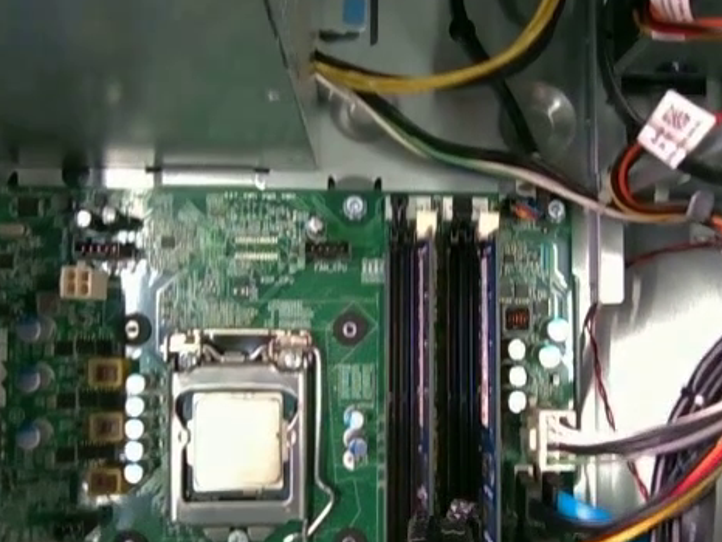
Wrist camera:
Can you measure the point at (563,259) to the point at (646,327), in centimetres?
~4.9 cm

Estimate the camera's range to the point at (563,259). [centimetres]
Maybe 22.0 cm.

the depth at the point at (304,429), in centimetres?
The depth is 21.0 cm.

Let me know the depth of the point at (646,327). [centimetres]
Its depth is about 23.4 cm.

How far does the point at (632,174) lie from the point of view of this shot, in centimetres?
19.6 cm, roughly.

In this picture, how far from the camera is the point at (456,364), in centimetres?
Maybe 21.0 cm.

